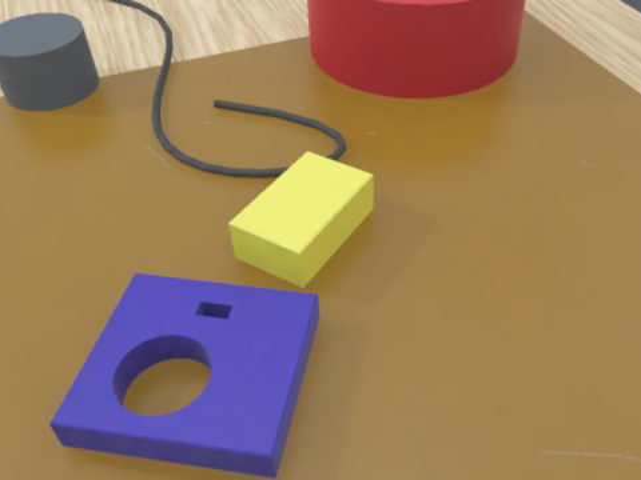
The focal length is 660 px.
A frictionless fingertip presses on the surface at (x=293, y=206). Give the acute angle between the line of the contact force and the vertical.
0°
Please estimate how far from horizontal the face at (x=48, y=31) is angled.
0°
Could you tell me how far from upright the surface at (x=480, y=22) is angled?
0°
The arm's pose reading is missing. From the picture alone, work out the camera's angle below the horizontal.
43°
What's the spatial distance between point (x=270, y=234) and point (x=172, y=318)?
0.04 metres
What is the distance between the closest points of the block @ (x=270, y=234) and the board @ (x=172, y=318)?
0.01 metres
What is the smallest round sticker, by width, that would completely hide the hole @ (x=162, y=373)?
0.03 metres
